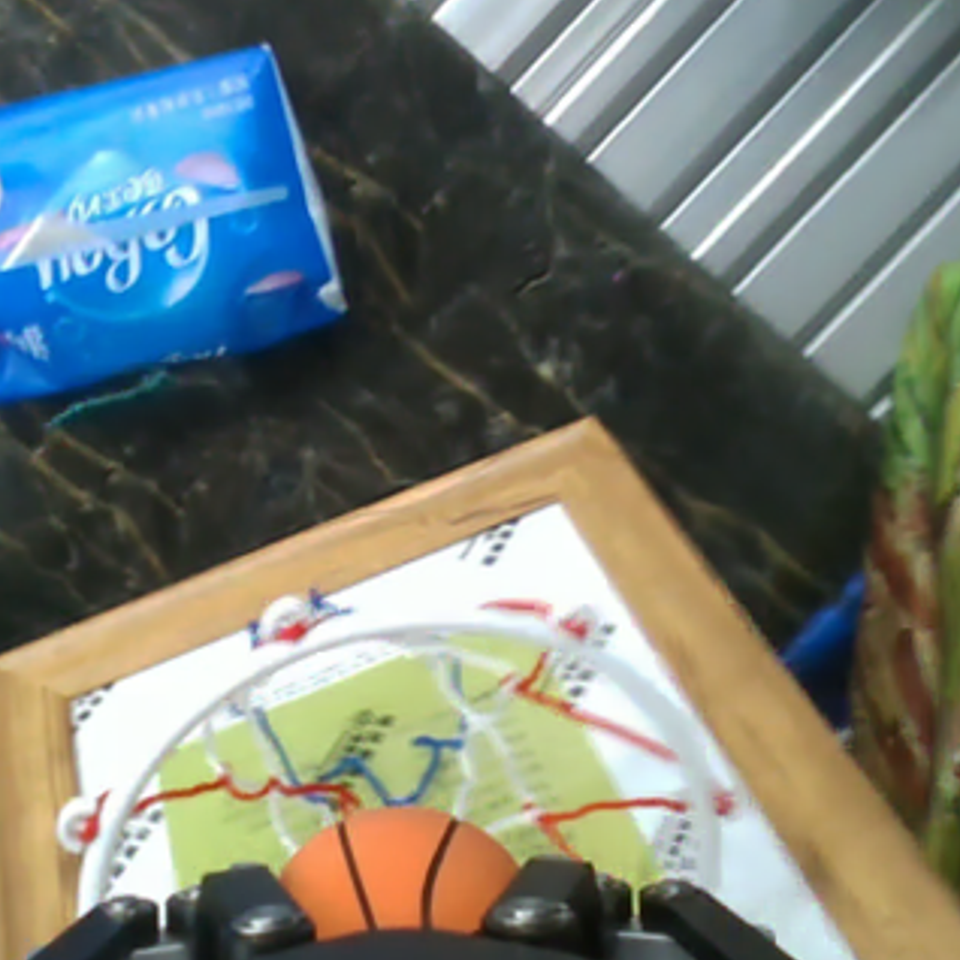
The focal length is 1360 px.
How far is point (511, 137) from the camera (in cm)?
52.4
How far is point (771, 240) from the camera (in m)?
0.546
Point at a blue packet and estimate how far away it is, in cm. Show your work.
Position in the image: (107, 206)
Endpoints: (77, 92), (142, 365)
Size in pixels = √((142 - 77)² + (365 - 92)²) = 281 px
Physical size ≈ 9.5 cm
Distance from the camera = focal length · physical size / size in pixels = 1360 · 9.5 / 281 = 46.0 cm
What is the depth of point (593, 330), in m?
0.540
